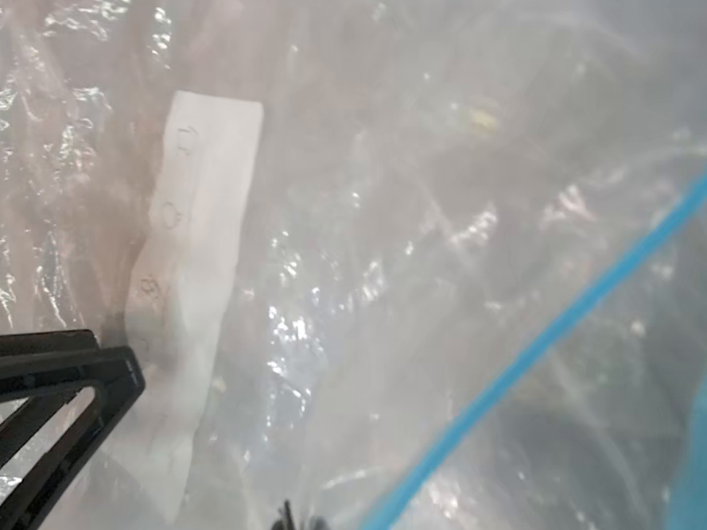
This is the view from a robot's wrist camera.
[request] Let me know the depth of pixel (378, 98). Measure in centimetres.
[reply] ~14.2 cm
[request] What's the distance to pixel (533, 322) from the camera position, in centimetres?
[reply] ~12.0 cm
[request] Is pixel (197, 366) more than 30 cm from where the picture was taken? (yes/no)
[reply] no
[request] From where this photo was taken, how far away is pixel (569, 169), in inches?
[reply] ~4.6 in
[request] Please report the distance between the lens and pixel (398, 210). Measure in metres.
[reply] ~0.138 m
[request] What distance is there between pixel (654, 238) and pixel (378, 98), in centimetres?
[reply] ~7.1 cm
